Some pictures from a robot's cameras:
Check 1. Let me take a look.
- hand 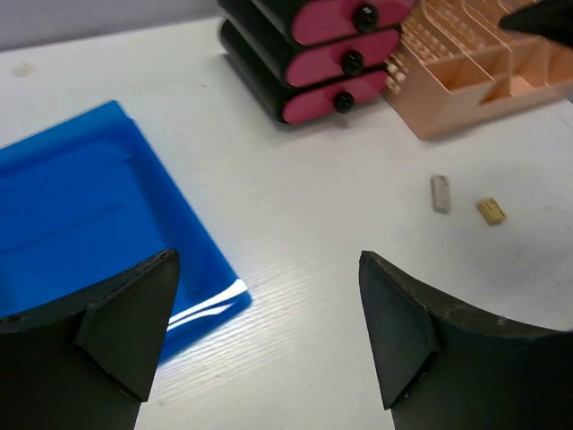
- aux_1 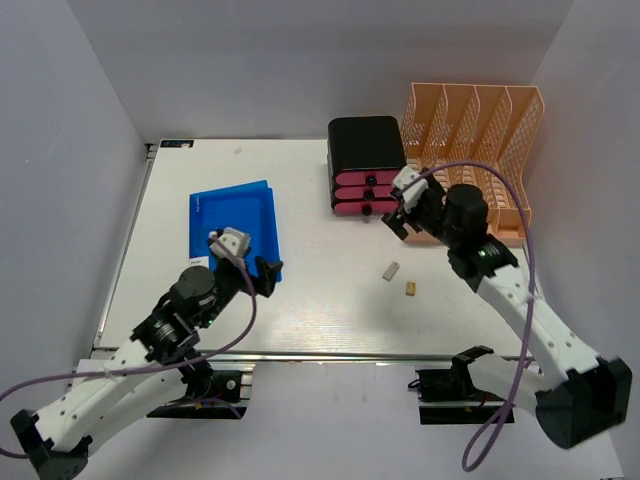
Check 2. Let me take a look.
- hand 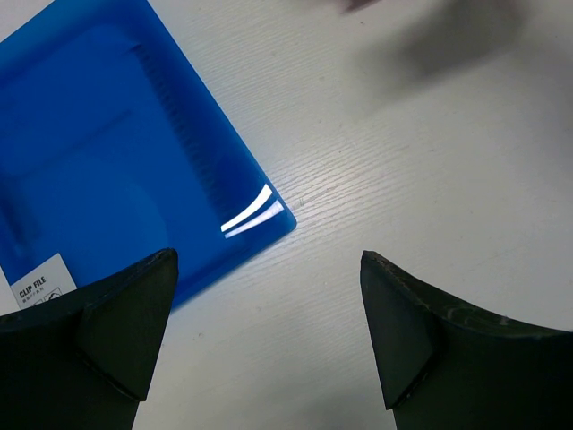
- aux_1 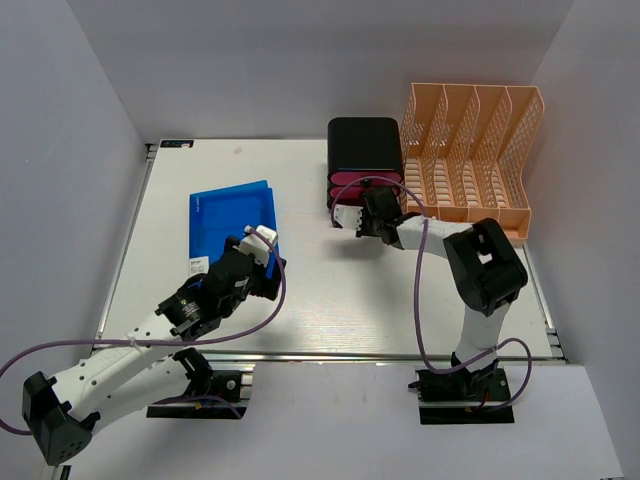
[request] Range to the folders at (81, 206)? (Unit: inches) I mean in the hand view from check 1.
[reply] 15.4 in
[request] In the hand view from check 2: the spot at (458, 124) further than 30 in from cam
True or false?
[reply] False
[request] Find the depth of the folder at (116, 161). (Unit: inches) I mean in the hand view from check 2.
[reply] 12.6 in
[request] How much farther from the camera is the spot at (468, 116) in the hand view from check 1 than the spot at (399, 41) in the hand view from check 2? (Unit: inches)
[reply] 7.6 in
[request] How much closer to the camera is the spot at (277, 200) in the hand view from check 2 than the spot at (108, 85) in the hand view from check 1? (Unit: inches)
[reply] 8.2 in
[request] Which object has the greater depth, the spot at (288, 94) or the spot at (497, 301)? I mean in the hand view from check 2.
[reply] The spot at (288, 94)
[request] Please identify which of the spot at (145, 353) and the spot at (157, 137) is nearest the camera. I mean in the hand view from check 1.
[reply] The spot at (145, 353)
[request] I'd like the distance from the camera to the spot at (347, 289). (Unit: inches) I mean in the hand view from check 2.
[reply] 11.5 in
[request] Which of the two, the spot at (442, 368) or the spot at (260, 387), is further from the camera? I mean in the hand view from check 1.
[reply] The spot at (260, 387)
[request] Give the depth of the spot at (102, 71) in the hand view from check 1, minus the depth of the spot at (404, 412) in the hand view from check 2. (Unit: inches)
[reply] 17.0 in
